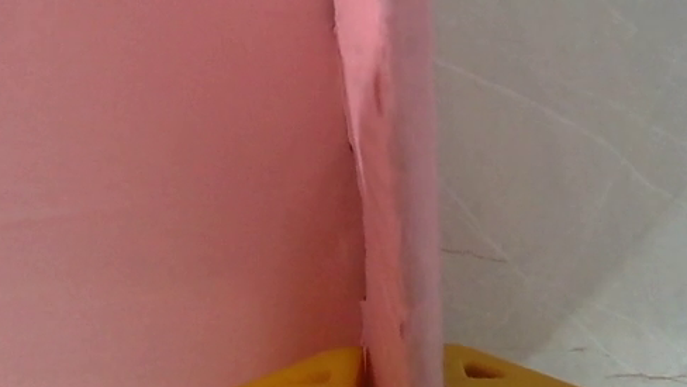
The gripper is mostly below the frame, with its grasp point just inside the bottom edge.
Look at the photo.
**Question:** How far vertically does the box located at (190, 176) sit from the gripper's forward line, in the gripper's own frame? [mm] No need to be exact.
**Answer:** 33 mm up

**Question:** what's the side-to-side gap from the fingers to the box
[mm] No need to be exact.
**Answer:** 33 mm to the left

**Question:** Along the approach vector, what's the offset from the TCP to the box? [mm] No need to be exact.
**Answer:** Approx. 10 mm

